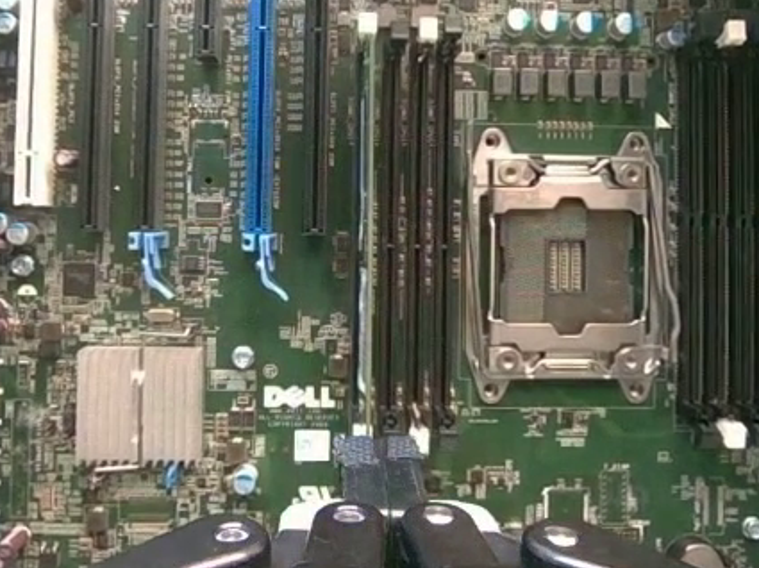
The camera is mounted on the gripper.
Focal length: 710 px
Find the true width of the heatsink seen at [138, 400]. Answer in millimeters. 45
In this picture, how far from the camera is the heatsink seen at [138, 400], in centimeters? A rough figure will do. 26
